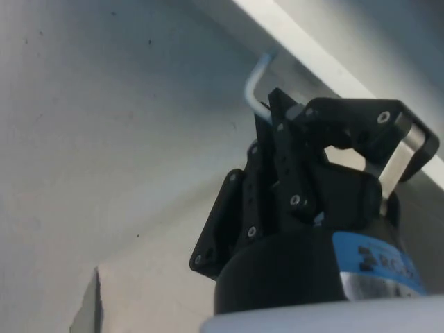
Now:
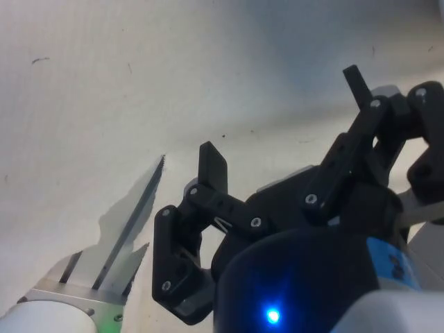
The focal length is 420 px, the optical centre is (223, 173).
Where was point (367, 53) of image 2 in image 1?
[227, 130]
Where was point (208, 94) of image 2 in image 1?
[108, 212]
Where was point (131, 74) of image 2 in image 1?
[39, 224]
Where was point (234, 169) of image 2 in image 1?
[161, 255]
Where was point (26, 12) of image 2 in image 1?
out of view
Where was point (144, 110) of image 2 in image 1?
[63, 244]
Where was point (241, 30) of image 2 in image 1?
[109, 160]
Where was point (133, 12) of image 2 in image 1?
[18, 184]
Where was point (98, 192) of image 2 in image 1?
[58, 312]
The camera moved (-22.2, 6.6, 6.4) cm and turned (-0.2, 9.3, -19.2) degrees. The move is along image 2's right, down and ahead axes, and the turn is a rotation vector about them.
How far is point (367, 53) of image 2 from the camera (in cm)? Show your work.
In image 1: (227, 130)
Lens distortion: small
With the camera's turn undone = (227, 130) rotated by (0.2, -9.3, 19.2) degrees = (174, 120)
Parallax in x = 174 − 367 = -193 px
Pixels from centre = 174 − 223 = -49 px
Depth = (focal length × move right − pixels from centre × move ahead) / parallax = (420 × (-22.2) − (-49) × 6.4) / (-193) = (-9324 − (-313.6)) / (-193) = -9010.4 / (-193) = 46.7 cm
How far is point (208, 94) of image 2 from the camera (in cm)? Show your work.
In image 1: (108, 212)
Lens distortion: small
With the camera's turn undone = (108, 212) rotated by (0.2, -9.3, 19.2) degrees = (25, 159)
Parallax in x = 25 − 208 = -183 px
Pixels from centre = 25 − 223 = -198 px
Depth = (focal length × move right − pixels from centre × move ahead) / parallax = (420 × (-22.2) − (-198) × 6.4) / (-183) = (-9324 − (-1267.2)) / (-183) = -8056.8 / (-183) = 44.0 cm
